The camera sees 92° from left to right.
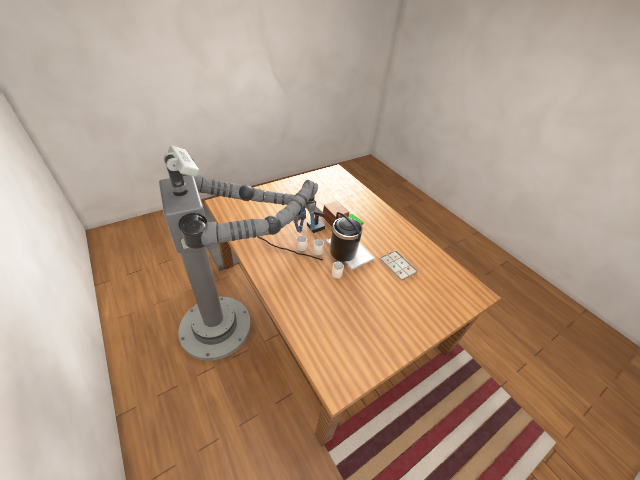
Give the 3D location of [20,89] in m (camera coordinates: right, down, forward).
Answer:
(-2.177, -1.094, 2.245)

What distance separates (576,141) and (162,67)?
351.6 cm

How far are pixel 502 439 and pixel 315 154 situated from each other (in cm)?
348.4

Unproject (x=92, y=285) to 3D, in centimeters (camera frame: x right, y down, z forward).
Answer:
(-191.7, 38.3, 260.3)

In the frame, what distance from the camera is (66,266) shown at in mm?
2136

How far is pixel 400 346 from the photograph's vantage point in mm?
1663

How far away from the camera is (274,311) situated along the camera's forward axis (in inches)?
69.22

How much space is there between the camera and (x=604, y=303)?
2.76 meters

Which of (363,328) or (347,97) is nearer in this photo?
(363,328)

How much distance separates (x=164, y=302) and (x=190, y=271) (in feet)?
3.11

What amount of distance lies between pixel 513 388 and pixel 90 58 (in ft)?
13.24

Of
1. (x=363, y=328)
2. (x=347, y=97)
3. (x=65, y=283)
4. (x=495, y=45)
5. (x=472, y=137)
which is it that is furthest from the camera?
(x=347, y=97)

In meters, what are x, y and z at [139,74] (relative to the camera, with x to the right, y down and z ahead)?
(-1.502, -1.377, 2.570)

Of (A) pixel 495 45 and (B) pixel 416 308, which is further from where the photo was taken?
(A) pixel 495 45

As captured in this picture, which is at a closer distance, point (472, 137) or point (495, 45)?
point (495, 45)

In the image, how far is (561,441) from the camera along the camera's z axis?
206.4 cm

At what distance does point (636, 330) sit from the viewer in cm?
262.2

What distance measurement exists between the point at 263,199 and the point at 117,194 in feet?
6.61

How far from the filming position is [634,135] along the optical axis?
88.50 inches

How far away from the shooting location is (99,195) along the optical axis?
9.804ft

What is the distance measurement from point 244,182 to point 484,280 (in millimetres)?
2888

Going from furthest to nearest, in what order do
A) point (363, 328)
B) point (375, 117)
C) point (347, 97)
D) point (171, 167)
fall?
point (375, 117) → point (347, 97) → point (363, 328) → point (171, 167)

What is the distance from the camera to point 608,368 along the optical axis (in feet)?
8.12
